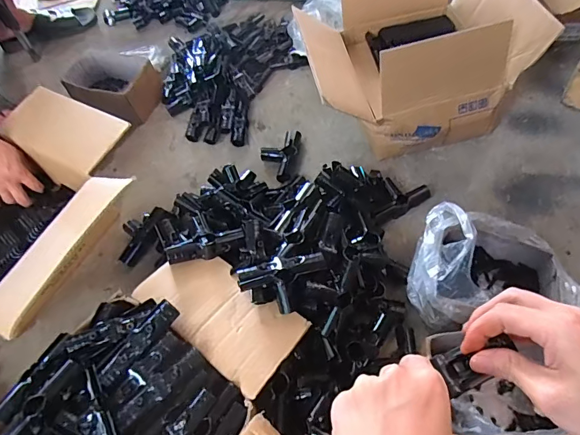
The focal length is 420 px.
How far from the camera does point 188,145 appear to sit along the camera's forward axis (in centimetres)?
104.9

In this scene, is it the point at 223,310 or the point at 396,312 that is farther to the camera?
the point at 396,312

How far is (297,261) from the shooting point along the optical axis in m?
0.632

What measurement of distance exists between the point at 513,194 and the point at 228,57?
0.769 metres

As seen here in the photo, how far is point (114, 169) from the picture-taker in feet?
3.405

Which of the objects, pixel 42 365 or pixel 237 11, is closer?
pixel 42 365

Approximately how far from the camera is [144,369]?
592 mm

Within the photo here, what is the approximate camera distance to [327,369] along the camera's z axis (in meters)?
0.639

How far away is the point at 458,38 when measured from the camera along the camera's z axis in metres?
0.787

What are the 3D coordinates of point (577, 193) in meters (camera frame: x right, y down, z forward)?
(0.611, -0.052, 0.859)

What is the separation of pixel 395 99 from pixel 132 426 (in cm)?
70.9

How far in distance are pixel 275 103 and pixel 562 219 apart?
714 mm

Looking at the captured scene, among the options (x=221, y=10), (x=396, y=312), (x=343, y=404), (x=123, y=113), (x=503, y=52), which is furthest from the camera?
(x=221, y=10)

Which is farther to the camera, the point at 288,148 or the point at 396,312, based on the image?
the point at 288,148

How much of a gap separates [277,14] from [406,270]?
91.2cm

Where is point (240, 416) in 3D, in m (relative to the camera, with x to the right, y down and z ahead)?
(-0.066, 0.268, 0.573)

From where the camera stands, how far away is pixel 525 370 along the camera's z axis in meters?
0.297

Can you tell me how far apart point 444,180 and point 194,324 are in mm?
600

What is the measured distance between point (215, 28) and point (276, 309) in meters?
0.834

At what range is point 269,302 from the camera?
26.05 inches

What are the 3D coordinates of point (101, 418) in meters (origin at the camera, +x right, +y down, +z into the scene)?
(-0.239, 0.256, 0.550)

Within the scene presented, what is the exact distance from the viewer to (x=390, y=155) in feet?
3.098

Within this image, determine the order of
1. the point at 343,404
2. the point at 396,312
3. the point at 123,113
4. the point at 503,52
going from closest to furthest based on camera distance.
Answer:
the point at 343,404
the point at 396,312
the point at 503,52
the point at 123,113
